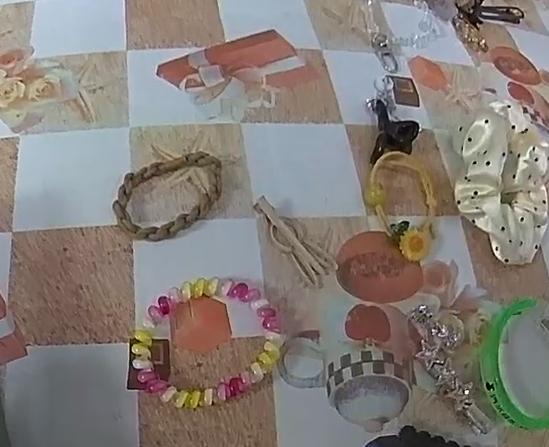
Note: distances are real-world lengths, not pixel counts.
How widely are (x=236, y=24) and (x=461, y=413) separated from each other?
0.29 m

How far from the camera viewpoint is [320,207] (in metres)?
0.30

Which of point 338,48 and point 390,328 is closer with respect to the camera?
point 390,328

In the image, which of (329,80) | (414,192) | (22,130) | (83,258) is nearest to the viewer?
(83,258)

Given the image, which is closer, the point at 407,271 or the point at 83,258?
the point at 83,258

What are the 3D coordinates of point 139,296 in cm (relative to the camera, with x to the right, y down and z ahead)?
(-6.8, 3.7, 25.3)

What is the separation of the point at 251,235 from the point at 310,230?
0.110ft

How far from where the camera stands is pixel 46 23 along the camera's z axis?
12.65 inches

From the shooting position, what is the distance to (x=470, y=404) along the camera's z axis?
0.26 metres

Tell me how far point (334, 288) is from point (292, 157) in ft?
0.27

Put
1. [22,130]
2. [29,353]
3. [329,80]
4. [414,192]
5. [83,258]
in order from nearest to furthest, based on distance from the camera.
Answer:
[29,353] → [83,258] → [22,130] → [414,192] → [329,80]

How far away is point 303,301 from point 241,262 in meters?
0.04

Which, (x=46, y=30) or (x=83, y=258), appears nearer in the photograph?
(x=83, y=258)

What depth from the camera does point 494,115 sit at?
0.29 metres

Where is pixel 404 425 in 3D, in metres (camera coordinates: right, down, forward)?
(0.071, 0.100, 0.247)

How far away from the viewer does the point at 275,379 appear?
0.818ft

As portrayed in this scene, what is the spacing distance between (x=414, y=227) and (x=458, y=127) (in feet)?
0.33

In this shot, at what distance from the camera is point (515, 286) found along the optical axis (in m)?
0.30

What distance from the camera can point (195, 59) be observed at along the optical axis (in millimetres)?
327

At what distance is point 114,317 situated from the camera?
246mm

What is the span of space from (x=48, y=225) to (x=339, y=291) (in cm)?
16.1

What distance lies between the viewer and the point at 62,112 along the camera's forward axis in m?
0.29

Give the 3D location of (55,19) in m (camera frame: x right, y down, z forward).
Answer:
(-0.146, -0.150, 0.324)
